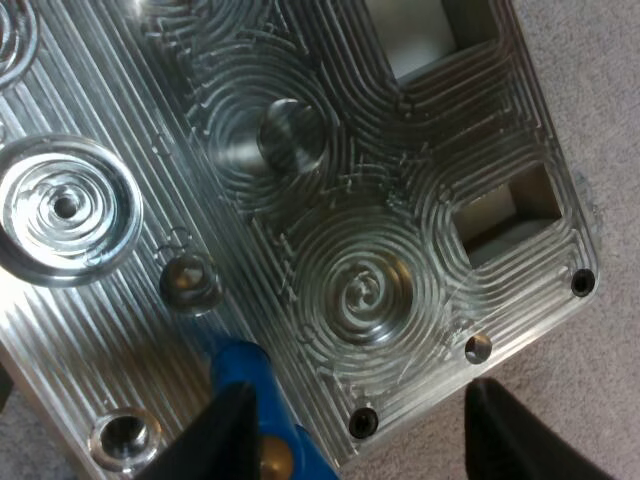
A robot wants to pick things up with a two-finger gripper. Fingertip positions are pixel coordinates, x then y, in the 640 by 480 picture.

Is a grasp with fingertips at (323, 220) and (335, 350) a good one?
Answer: No

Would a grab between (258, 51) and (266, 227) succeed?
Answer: Yes

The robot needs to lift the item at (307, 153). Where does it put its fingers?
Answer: [[248, 66], [271, 212]]

